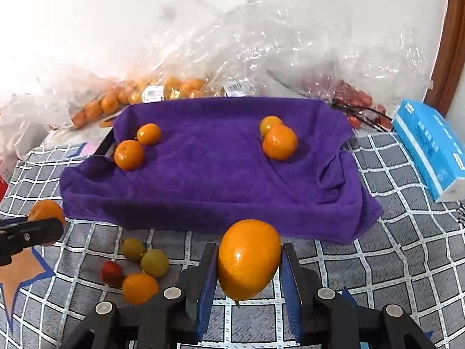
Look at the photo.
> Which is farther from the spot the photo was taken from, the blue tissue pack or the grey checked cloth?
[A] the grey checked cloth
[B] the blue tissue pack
B
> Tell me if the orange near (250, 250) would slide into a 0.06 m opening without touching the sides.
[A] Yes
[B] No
A
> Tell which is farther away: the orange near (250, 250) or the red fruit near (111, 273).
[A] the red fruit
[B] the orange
A
